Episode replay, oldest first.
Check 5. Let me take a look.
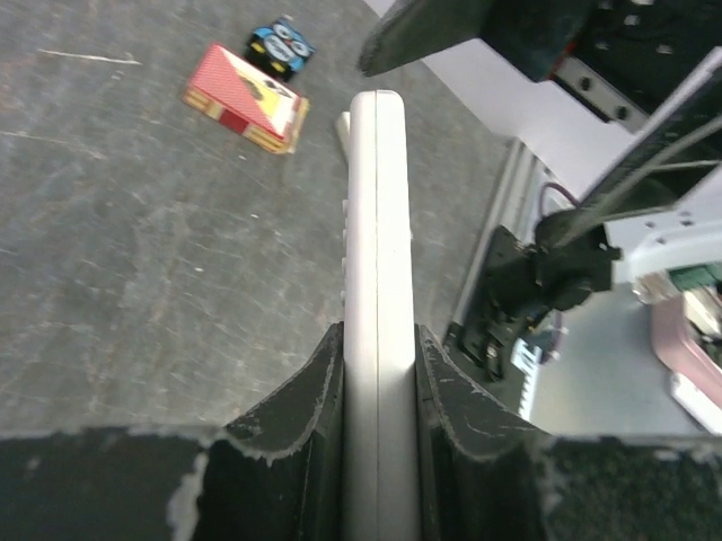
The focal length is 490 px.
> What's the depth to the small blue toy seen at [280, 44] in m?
0.492 meters
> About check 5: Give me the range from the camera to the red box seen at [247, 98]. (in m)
0.437 meters
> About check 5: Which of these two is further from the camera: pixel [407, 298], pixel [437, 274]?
pixel [437, 274]
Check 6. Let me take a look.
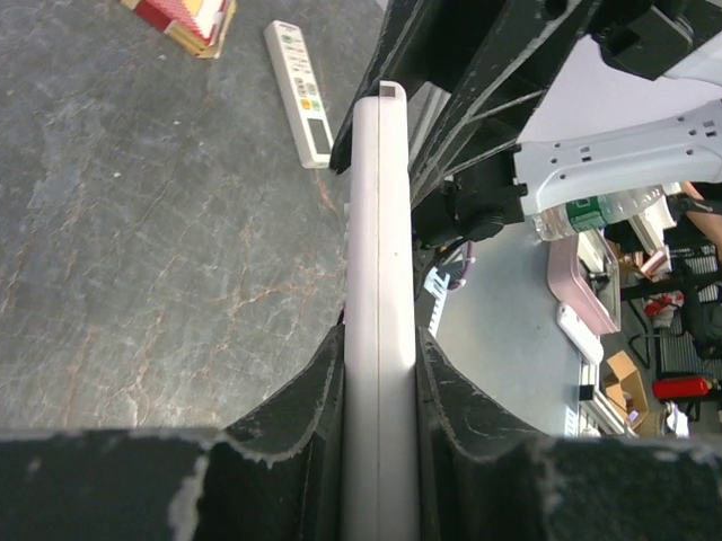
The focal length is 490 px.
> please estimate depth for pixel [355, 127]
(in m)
0.145 meters
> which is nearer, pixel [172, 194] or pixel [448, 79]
pixel [448, 79]
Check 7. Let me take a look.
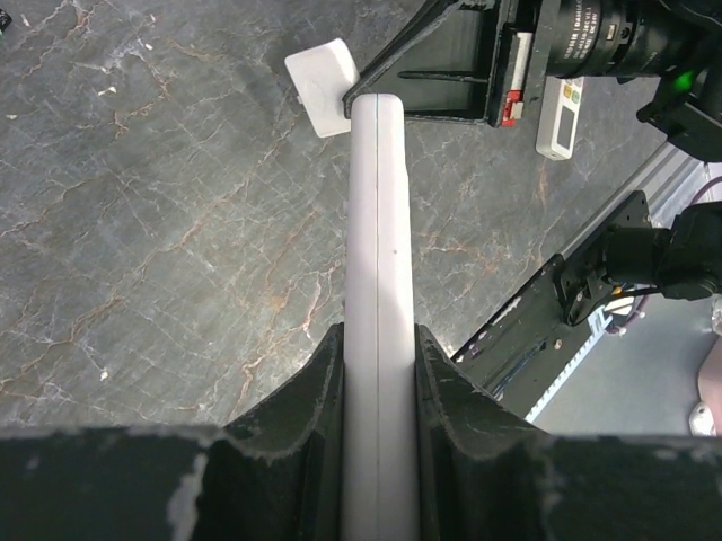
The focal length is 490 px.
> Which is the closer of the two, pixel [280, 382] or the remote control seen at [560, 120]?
pixel [280, 382]
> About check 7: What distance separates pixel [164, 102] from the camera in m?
0.276 meters
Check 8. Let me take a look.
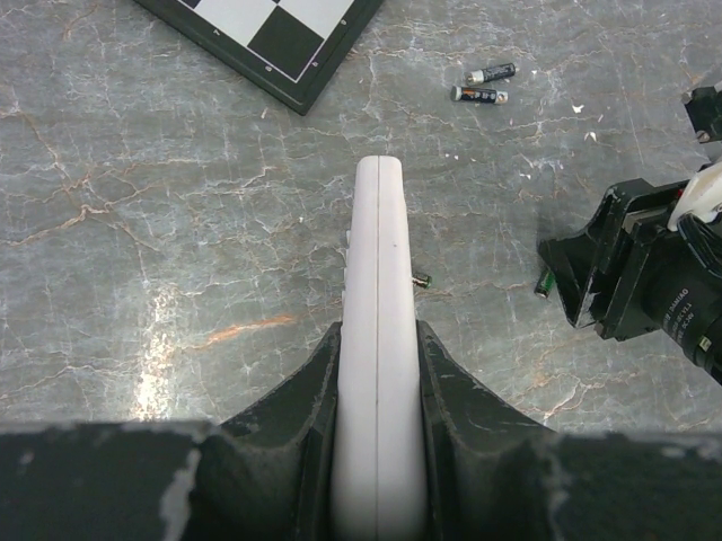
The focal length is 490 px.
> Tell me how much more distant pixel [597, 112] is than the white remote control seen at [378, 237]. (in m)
0.250 meters
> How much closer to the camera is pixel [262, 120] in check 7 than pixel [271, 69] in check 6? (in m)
0.183 meters
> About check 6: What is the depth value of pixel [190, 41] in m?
0.417 meters
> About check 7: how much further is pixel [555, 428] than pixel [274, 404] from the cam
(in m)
0.434 meters
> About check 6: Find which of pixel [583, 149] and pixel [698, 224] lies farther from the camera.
pixel [698, 224]
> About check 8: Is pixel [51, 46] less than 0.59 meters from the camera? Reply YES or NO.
YES
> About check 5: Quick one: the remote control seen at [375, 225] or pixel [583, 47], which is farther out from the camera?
pixel [583, 47]
